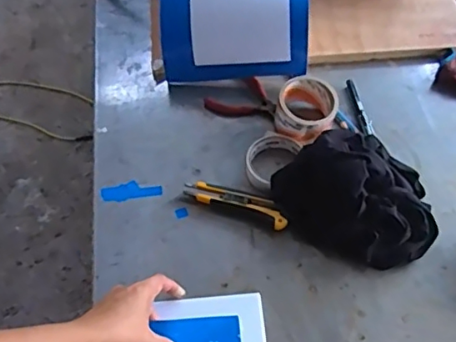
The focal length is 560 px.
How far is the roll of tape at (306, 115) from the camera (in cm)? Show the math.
Opposite edges: (306, 76), (306, 144)
True span ≈ 10.1 cm
Apparent span = 144 - 76 = 68 px
Distance = focal length * true span / apparent span = 560 * 10.1 / 68 = 83.2 cm
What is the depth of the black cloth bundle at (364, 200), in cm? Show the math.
Opposite edges: (298, 152), (420, 258)
True span ≈ 21.4 cm
Apparent span = sqrt((420 - 298)^2 + (258 - 152)^2) = 162 px
Distance = focal length * true span / apparent span = 560 * 21.4 / 162 = 74.0 cm
